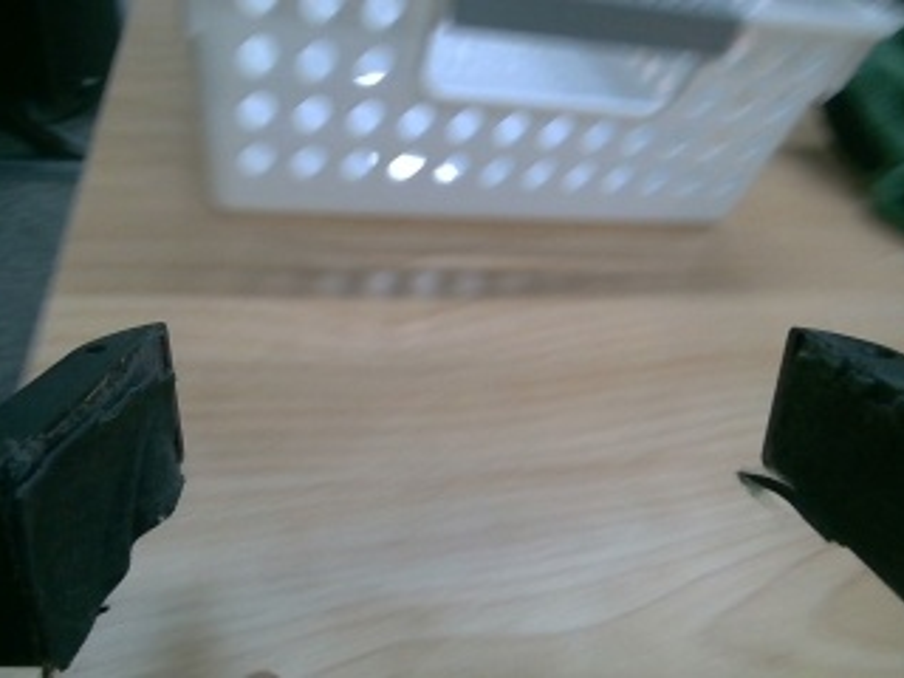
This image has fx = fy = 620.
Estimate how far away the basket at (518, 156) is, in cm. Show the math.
Actual span ≈ 19.0 cm
Opposite edges: (204, 113), (800, 113)
Span in pixels = 800 - 204 = 596 px
Depth = focal length * actual span / span in pixels = 620 * 19.0 / 596 = 19.8 cm
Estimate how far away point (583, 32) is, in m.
0.162
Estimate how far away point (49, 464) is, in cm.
6.1
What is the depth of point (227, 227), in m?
0.195
